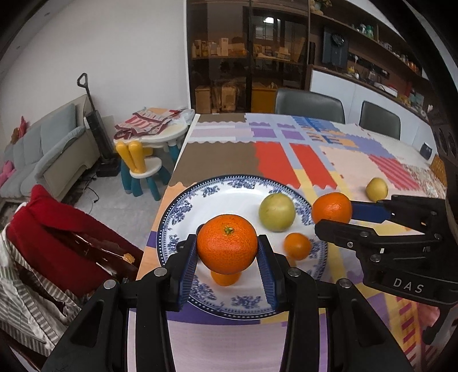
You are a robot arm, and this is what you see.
(1) Based on the image, is the orange at <228, 239> less than 78 millimetres across? (yes/no)
Solution: Yes.
(2) If the robot picked up the blue-and-white plate at <239, 194> and set it down at the orange at <228, 239>, would the object move farther from the camera or closer to the camera?
Solution: Closer.
